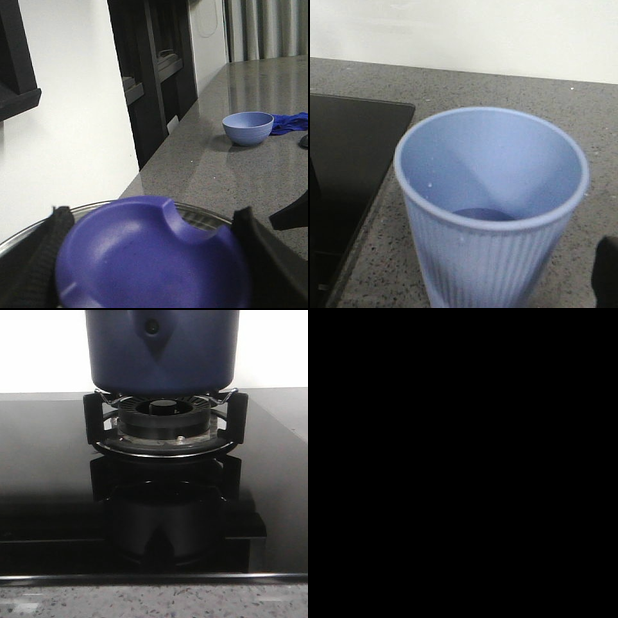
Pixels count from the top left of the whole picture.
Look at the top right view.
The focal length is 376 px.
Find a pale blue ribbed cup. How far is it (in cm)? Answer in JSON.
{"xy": [490, 225], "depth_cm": 13.4}
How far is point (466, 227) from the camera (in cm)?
13.5
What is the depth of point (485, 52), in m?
0.457
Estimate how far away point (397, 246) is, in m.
0.257
